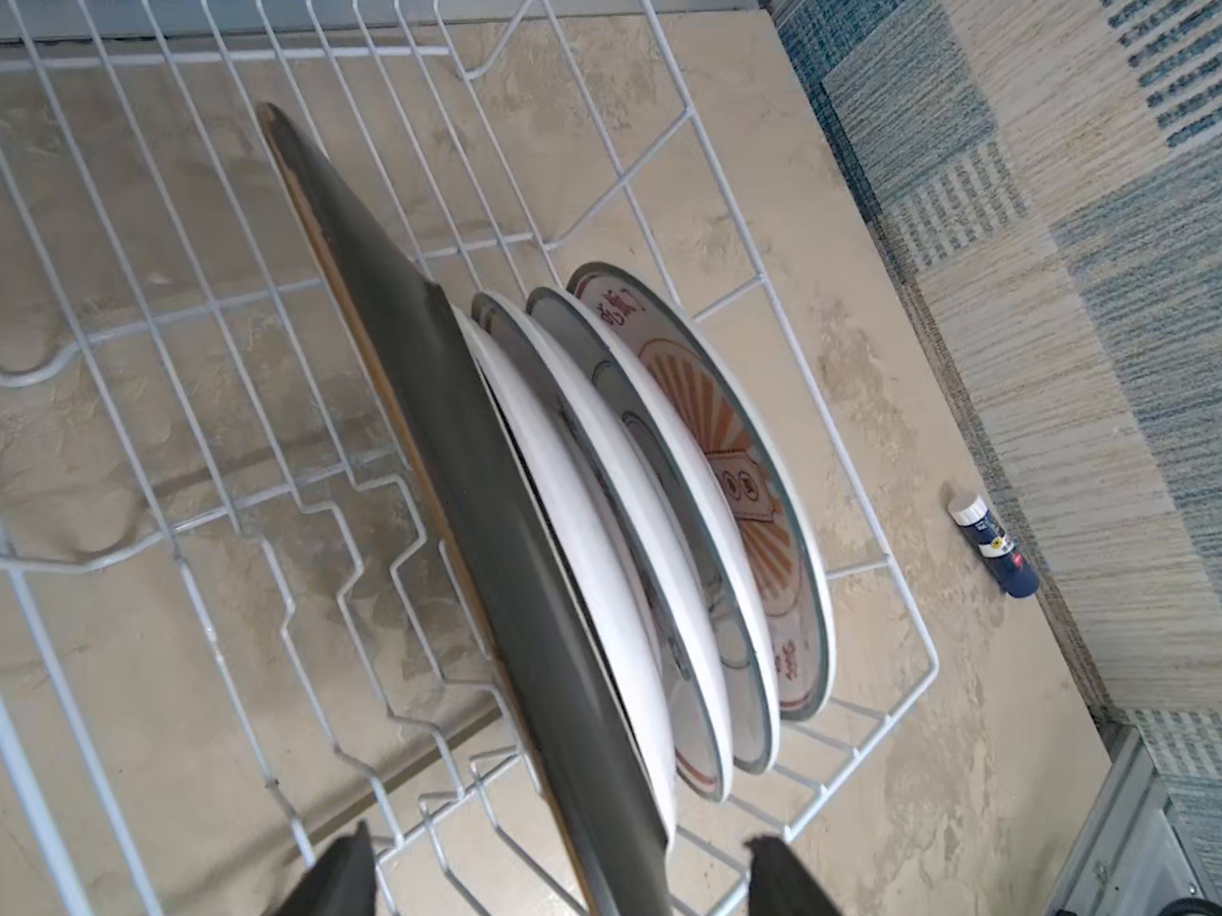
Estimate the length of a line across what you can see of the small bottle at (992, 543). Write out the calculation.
Real size ≈ 10.0 cm
Opposite edges: (961, 499), (1030, 595)
Size in the image = √((1030 − 961)² + (595 − 499)²) = 118 px
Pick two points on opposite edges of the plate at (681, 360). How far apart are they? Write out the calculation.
Real size ≈ 14.3 cm
Opposite edges: (626, 272), (831, 686)
Size in the image = √((831 − 626)² + (686 − 272)²) = 462 px
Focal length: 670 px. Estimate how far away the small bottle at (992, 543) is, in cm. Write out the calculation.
Depth = focal length × real size ÷ size in the image = 670 × 10.0 ÷ 118 = 56.8 cm
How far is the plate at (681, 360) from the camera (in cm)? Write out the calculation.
Depth = focal length × real size ÷ size in the image = 670 × 14.3 ÷ 462 = 20.7 cm
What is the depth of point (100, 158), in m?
0.302
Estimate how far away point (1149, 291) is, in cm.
51.1
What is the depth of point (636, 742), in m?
0.159
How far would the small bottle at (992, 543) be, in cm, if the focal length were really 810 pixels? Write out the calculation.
Depth = focal length × real size ÷ size in the image = 810 × 10.0 ÷ 118 = 68.6 cm
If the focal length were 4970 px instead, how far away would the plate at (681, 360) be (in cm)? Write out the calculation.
Depth = focal length × real size ÷ size in the image = 4970 × 14.3 ÷ 462 = 153.8 cm
